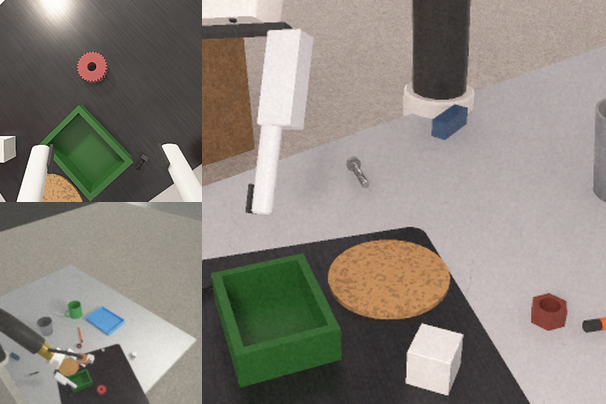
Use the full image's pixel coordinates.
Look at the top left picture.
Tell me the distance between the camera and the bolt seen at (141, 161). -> 9.4 inches
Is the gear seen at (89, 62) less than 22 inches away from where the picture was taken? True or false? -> true
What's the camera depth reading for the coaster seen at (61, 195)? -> 9.7 inches
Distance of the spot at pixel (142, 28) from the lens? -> 9.8 inches
